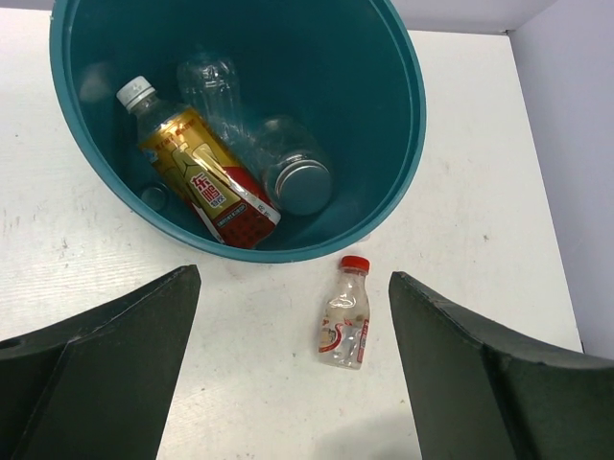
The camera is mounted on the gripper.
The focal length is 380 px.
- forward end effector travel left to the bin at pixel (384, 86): 0.21 meters
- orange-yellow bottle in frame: YES
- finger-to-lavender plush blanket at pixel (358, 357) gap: No lavender plush blanket in view
